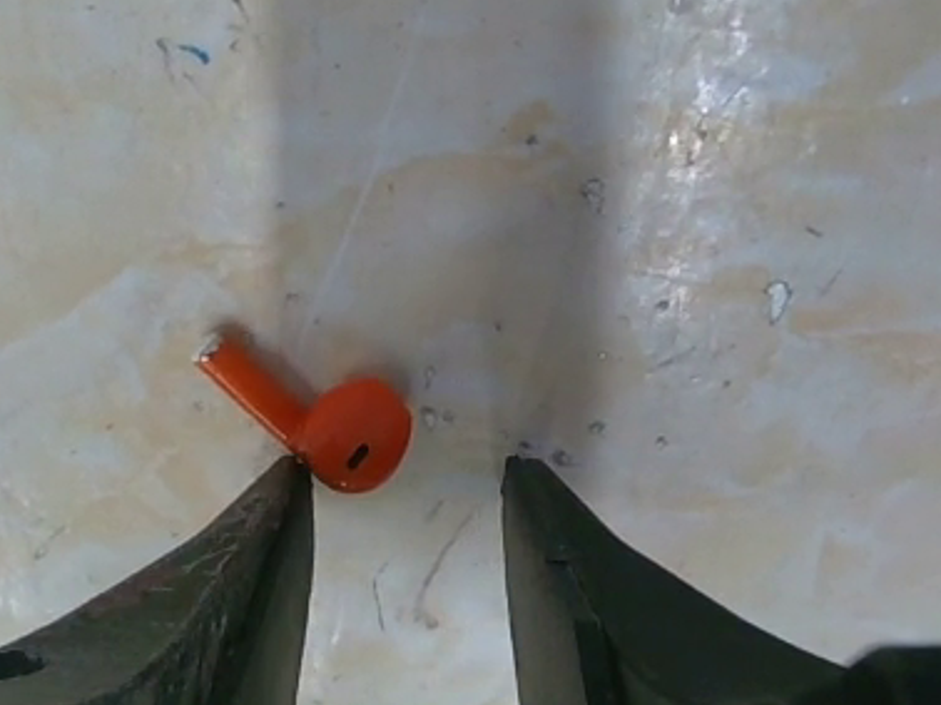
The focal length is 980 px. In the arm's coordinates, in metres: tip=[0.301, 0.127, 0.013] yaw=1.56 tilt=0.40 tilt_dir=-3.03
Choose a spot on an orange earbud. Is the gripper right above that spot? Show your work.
Orange earbud: pixel (352, 434)
Spot straight below the gripper: (414, 467)
Offset right in the image ≈ -0.009 m
Offset up in the image ≈ 0.009 m
Image right, in the arm's axes = (cos(yaw), sin(yaw)) = (cos(1.56), sin(1.56)) = (0.011, 1.000)
Image up, in the arm's axes = (-sin(yaw), cos(yaw)) = (-1.000, 0.011)
Move = offset right * image right + offset up * image up = -0.009 * (0.011, 1.000) + 0.009 * (-1.000, 0.011) = (-0.009, -0.009) m
Target = tip + move = (0.301, 0.127) + (-0.009, -0.009) = (0.292, 0.118) m
Length of the move = sqrt((-0.009)^2 + (-0.009)^2) = 0.013 m
Lined up (within 0.02 m)? 0.013 < 0.02, so yes
